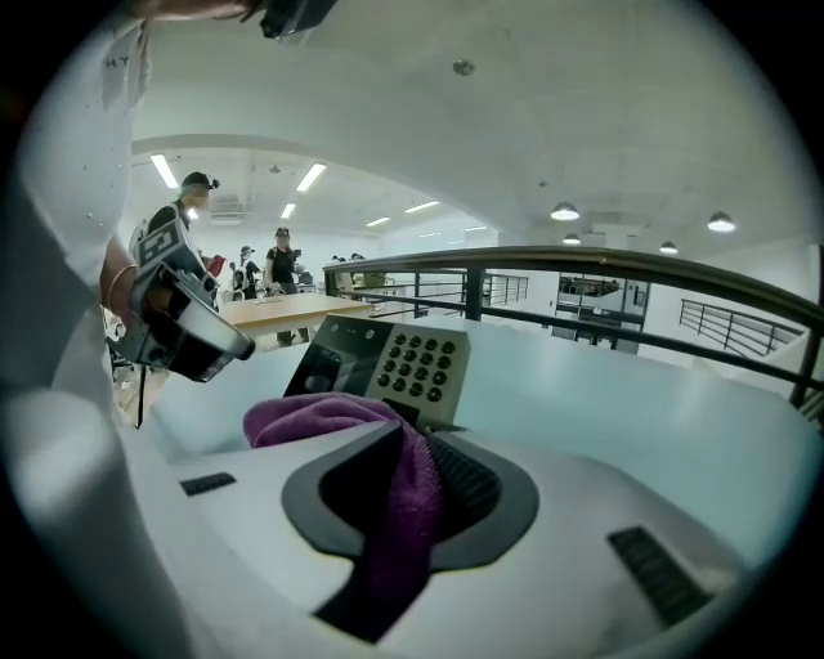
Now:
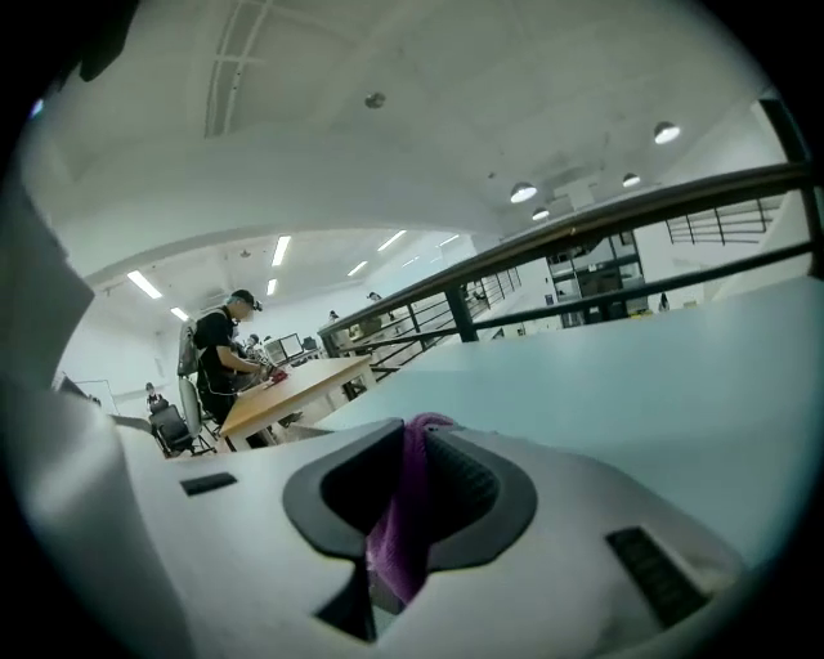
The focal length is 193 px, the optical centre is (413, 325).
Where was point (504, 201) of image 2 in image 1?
[543, 213]
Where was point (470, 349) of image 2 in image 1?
[474, 327]
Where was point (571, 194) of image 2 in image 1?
[608, 235]
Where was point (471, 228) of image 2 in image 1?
[502, 226]
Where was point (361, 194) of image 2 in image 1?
[411, 151]
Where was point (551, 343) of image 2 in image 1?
[549, 346]
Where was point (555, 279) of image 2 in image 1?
[558, 307]
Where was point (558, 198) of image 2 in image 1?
[594, 233]
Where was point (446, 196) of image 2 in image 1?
[491, 185]
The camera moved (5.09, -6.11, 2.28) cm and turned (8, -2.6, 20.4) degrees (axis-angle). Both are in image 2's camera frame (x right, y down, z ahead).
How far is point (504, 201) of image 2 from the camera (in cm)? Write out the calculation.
In image 1: (543, 213)
Lens distortion: too large to triangulate
Estimated depth ≈ 447.4 cm
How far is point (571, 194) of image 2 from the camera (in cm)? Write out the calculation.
In image 1: (608, 235)
Lens distortion: too large to triangulate
Estimated depth ≈ 370.3 cm
